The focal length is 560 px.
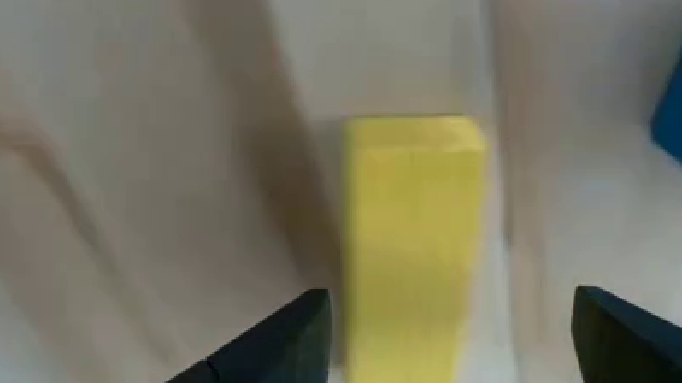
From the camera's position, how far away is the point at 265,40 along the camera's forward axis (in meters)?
0.097

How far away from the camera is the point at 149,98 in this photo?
0.331 ft

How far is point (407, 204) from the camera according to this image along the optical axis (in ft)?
0.319

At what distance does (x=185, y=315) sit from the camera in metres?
0.126

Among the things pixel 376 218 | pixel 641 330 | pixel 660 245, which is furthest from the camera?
pixel 660 245

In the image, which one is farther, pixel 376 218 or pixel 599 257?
pixel 599 257

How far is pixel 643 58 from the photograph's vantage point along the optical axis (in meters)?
0.102

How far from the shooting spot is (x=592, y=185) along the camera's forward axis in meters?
0.116

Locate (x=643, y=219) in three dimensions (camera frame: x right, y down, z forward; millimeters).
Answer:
(70, 6, 121)

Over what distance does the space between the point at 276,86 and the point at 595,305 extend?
6.8cm

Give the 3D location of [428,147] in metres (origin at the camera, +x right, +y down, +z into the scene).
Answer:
(0.015, -0.007, 0.093)

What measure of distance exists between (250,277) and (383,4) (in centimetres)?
6.3

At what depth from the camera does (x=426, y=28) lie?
0.319 ft

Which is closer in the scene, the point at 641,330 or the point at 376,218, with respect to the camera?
the point at 641,330

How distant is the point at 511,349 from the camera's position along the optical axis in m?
0.140

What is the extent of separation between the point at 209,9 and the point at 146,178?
34 millimetres

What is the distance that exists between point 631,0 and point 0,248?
0.421 feet

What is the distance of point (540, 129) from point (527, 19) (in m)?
0.022

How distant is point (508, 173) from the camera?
113mm

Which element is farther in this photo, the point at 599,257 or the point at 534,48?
the point at 599,257

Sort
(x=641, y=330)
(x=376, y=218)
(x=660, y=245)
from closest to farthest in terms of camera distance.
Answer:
(x=641, y=330) → (x=376, y=218) → (x=660, y=245)

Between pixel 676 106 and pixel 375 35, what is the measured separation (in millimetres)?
60

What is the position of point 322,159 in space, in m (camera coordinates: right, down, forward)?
(-0.003, -0.006, 0.109)
